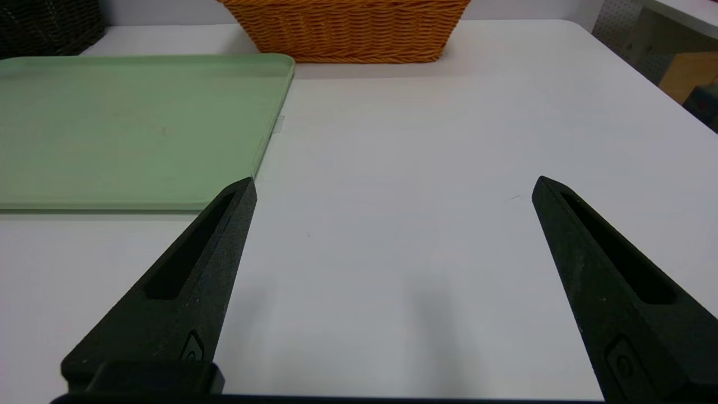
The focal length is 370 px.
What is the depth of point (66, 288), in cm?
21.9
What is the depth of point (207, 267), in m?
0.082
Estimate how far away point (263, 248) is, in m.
0.239
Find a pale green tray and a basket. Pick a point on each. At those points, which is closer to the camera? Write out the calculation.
Pale green tray: pixel (136, 132), depth ~ 34.2 cm
Basket: pixel (327, 31), depth ~ 41.3 cm
Compare the depths: 34.2 < 41.3
Closer to the camera: pale green tray
